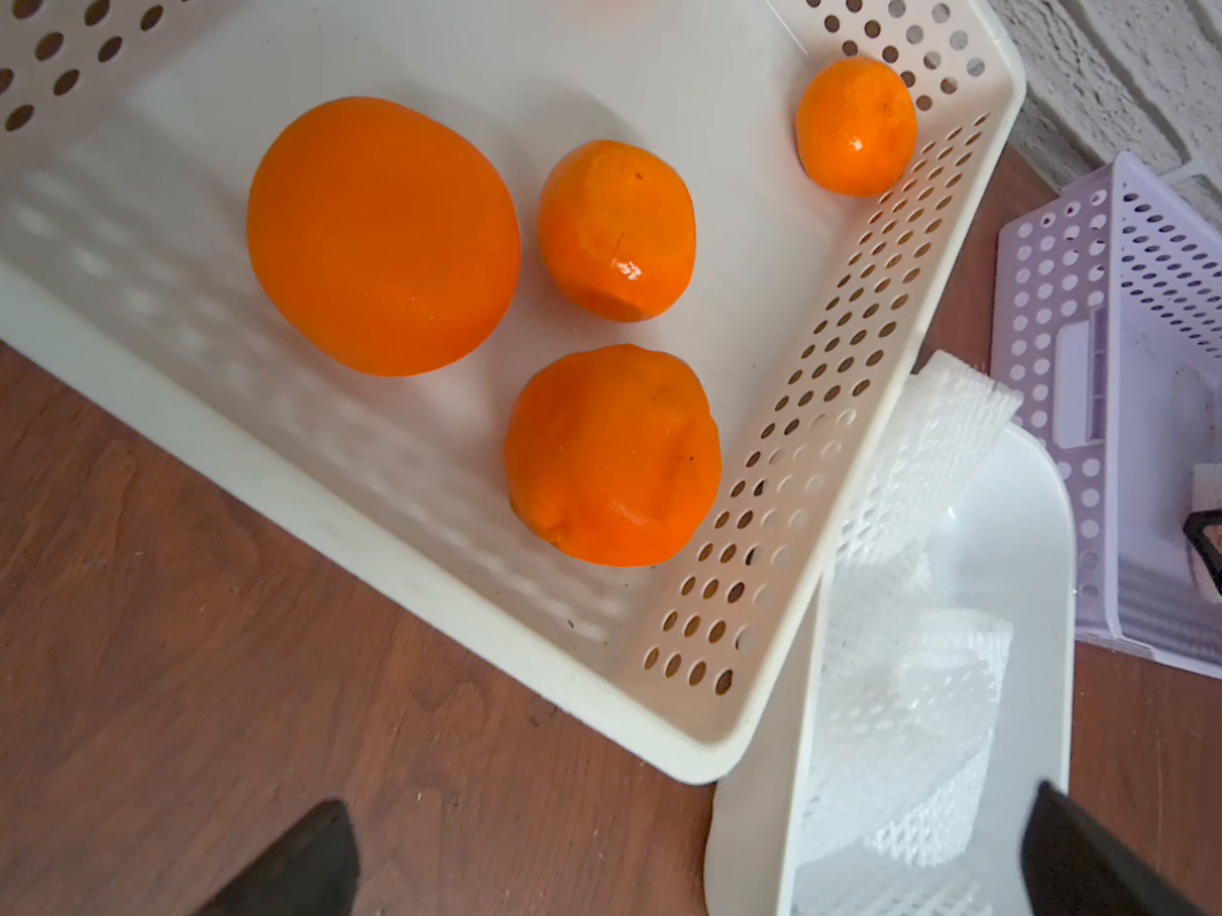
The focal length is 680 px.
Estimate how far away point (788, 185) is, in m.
0.35
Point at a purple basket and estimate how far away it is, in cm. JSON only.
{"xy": [1171, 364], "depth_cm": 54.6}
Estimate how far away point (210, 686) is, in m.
0.20
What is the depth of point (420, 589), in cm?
16.3
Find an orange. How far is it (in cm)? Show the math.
Position in the image: (383, 233)
Edge pixels: (294, 325), (473, 146)
Span in pixels = sqrt((473 - 294)^2 + (325 - 146)^2) = 253 px
Physical span: about 7.3 cm
Distance from the camera = focal length * physical span / span in pixels = 680 * 7.3 / 253 = 19.6 cm
